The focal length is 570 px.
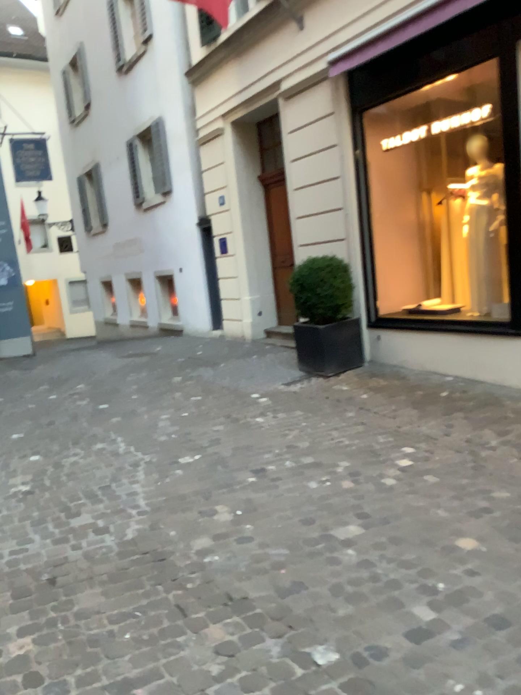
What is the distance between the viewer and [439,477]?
3.69 metres

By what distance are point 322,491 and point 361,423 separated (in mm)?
1500

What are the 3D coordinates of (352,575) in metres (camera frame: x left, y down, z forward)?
(-0.43, 1.07, 2.59)

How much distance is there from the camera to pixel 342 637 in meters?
2.17

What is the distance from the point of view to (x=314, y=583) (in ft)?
8.33

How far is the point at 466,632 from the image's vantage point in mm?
2184

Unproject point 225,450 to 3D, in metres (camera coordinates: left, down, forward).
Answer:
(0.26, 0.85, 4.38)

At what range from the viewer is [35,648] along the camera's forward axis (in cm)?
217

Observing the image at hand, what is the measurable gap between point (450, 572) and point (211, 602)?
1088mm

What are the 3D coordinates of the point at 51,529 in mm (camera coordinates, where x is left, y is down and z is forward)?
(1151, 1050, 3156)

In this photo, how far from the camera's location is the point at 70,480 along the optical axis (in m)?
3.86

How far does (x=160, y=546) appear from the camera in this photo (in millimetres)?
2932

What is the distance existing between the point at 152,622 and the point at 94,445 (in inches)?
97.7

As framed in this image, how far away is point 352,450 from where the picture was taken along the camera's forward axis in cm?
426

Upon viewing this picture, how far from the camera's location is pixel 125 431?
4.98m

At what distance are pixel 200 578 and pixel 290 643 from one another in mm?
608
